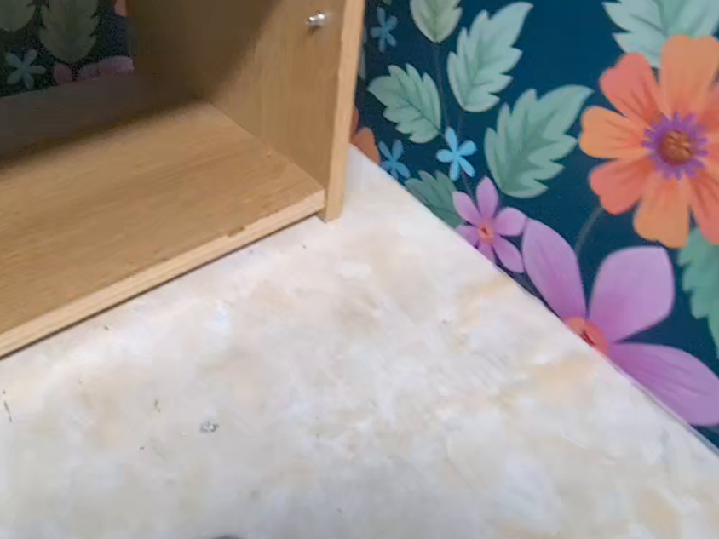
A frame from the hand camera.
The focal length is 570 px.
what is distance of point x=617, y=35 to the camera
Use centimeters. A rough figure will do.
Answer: 31 centimeters
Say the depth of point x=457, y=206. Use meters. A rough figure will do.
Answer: 0.39 meters
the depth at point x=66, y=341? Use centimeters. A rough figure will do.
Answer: 25 centimeters
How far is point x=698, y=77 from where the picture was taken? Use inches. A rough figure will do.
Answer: 11 inches
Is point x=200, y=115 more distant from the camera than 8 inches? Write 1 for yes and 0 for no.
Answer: 1
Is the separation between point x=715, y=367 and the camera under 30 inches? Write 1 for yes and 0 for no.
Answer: 1
